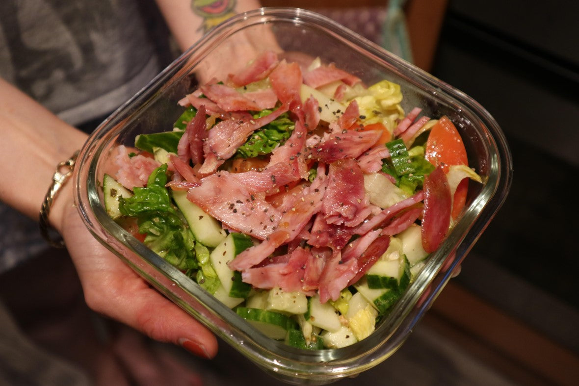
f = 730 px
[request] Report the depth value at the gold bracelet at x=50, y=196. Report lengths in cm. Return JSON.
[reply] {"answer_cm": 36.3}
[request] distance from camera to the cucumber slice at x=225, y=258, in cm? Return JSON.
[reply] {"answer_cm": 30.2}
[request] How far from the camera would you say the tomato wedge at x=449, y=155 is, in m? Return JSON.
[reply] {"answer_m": 0.335}
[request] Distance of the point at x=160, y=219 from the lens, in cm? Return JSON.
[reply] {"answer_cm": 30.9}
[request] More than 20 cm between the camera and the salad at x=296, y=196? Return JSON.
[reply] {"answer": true}
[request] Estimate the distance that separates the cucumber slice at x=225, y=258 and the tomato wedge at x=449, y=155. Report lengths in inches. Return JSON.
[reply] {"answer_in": 4.5}
